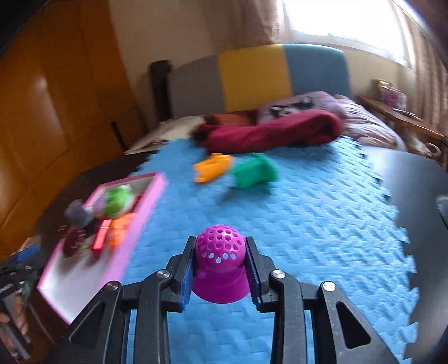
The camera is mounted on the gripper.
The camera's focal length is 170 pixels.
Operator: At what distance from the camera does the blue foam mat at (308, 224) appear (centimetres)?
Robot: 19.0 centimetres, roughly.
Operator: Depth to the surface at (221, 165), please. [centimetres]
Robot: Around 30.1 centimetres.
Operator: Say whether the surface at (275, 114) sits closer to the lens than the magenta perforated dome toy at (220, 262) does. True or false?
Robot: False
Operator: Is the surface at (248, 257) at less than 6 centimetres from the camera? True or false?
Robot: False
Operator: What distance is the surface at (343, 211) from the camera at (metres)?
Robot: About 0.187 metres.
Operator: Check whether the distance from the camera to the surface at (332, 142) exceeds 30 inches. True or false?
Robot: False
